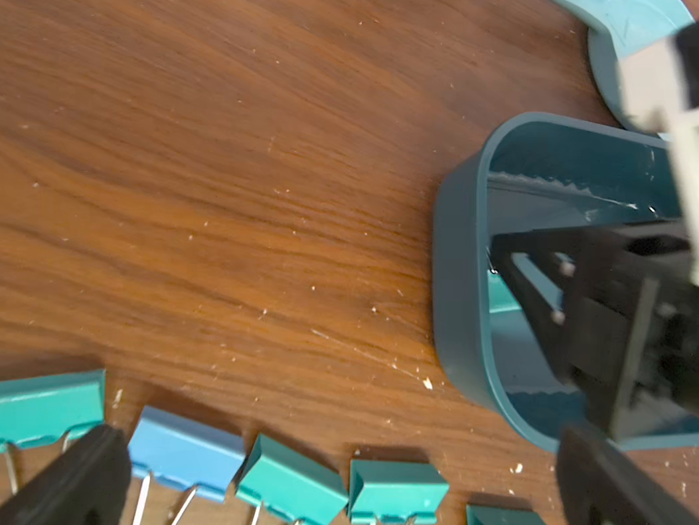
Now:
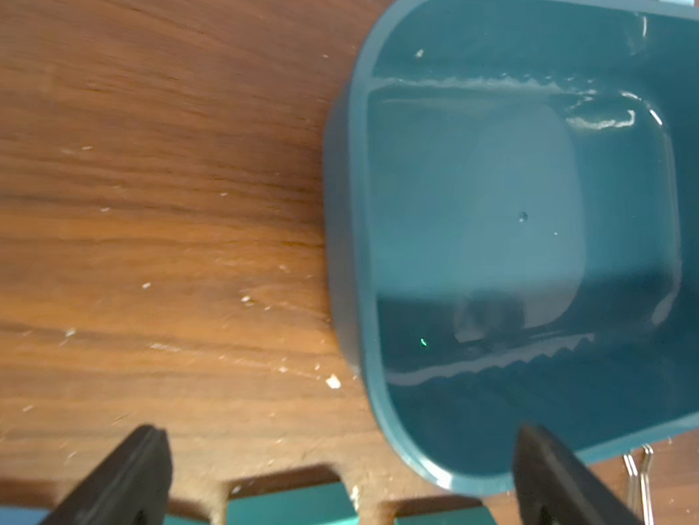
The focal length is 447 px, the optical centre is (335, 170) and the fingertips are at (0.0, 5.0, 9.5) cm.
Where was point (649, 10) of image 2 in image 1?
[654, 145]
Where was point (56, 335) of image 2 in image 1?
[256, 311]
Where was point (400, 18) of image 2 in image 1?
[505, 133]
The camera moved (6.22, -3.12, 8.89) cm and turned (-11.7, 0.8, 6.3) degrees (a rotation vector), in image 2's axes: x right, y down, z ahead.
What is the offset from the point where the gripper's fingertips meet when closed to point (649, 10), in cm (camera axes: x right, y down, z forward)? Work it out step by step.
Same point in image 1: (654, 145)
Lens distortion: small
With the camera's turn undone = (654, 145) rotated by (11.7, -0.8, -6.3) degrees = (648, 16)
Disparity in y = 16 - 10 = 6 px, too small to triangulate
Depth by eye ~ 18.9 cm
Right of the camera ~ 13.3 cm
Down from the camera ~ -6.3 cm
From the fingertips = (right, down, depth) - fingertips = (13.3, -6.3, 18.9) - (0.0, 5.0, 9.5) = (13.3, -11.3, 9.4) cm
Would closing now pinch that exact spot? no
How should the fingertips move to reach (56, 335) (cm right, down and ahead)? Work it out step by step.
Same point in image 1: (256, 311)
Lens distortion: small
With the camera's turn undone = (256, 311) rotated by (11.7, -0.8, -6.3) degrees = (264, 224)
Disparity in x = 264 - 56 = 208 px
Pixels from centre = 264 - 335 = -71 px
Depth = (focal length * move right - pixels from centre * move ahead) / disparity = (447 * 6.22 - (-71) * 8.89) / 208 = (2780.34 - (-631.19)) / 208 = 3411.53 / 208 = 16.4 cm
Right of the camera ~ -10.2 cm
Down from the camera ~ 5.6 cm
From the fingertips = (right, down, depth) - fingertips = (-10.2, 5.6, 16.4) - (0.0, 5.0, 9.5) = (-10.2, 0.6, 6.9) cm
Would closing now pinch that exact spot? no
